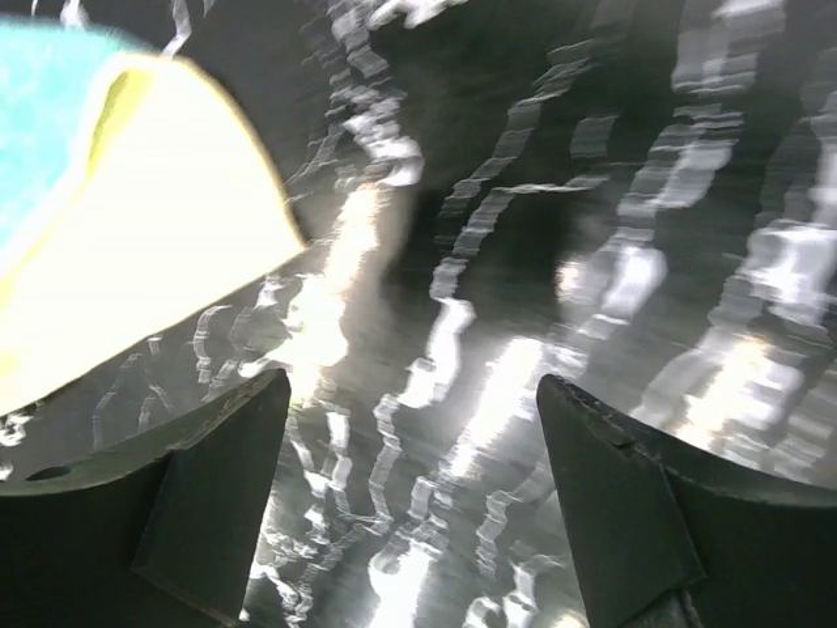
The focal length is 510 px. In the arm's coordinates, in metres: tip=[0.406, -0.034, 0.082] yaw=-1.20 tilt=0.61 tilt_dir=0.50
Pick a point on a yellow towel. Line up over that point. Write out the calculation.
Yellow towel: pixel (175, 219)
Spot straight below the gripper: (429, 324)
Error right in the image ≈ -0.105 m
Error up in the image ≈ 0.042 m
Image right, in the arm's axes = (cos(yaw), sin(yaw)) = (cos(-1.20), sin(-1.20)) = (0.362, -0.932)
Image up, in the arm's axes = (-sin(yaw), cos(yaw)) = (0.932, 0.362)
Move = error right × image right + error up × image up = -0.105 × (0.362, -0.932) + 0.042 × (0.932, 0.362) = (0.001, 0.113) m
Goal = tip + move = (0.406, -0.034) + (0.001, 0.113) = (0.407, 0.079) m
Distance to move = √(0.001² + 0.113²) = 0.113 m
Lined up to begin with (within 0.02 m)? 0.113 ≥ 0.02, so no
